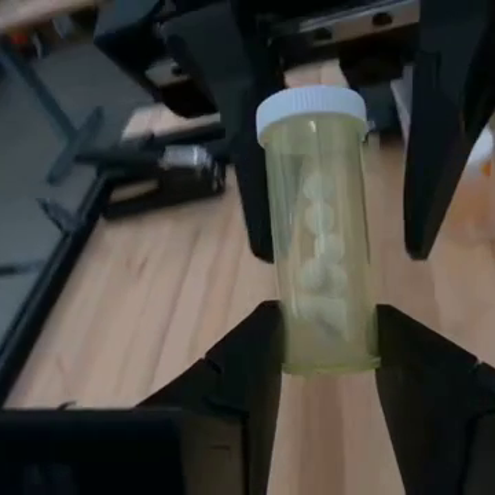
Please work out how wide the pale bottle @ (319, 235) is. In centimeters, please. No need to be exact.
Around 2 centimeters
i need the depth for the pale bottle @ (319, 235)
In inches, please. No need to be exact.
Around 4 inches
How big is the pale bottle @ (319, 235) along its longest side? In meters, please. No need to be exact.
Around 0.06 meters
